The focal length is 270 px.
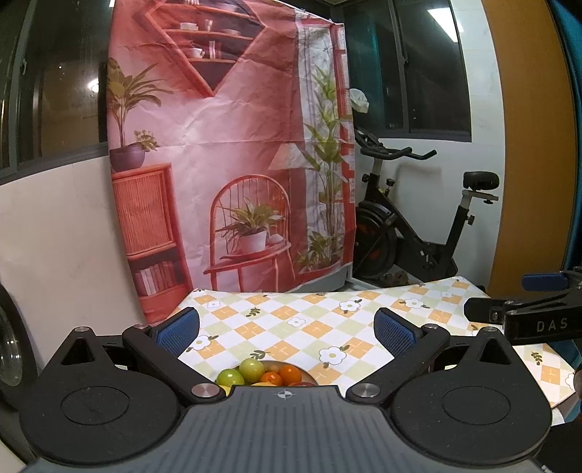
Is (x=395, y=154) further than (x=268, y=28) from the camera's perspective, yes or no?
Yes

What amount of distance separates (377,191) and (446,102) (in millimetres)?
772

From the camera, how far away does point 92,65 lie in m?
0.795

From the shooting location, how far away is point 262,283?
4.092ft

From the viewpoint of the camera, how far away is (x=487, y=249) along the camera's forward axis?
1297mm

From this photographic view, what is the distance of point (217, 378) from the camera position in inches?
16.60

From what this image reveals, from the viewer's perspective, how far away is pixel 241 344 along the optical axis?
0.568 metres

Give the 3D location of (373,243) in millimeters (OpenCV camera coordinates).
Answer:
(535, -18, 1616)

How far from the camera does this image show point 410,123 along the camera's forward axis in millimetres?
1594

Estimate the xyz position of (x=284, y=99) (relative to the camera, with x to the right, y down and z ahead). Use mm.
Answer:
(-8, -657, 1097)

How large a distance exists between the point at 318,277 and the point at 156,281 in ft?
2.904

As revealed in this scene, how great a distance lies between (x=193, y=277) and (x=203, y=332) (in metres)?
0.439

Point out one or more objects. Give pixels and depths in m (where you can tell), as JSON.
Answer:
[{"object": "orange panel", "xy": [530, 146]}, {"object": "pink printed backdrop", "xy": [233, 146], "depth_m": 1.001}, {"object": "exercise bike", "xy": [407, 233]}, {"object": "checked flower cloth", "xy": [309, 320], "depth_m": 0.645}, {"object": "white wall", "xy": [66, 237], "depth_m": 0.871}]

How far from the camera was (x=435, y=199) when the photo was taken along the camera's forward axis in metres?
1.503

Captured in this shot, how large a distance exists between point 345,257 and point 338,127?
0.755m

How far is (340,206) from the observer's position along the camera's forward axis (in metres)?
1.493

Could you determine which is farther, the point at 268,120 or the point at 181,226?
the point at 268,120

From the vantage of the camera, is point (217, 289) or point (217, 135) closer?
point (217, 135)
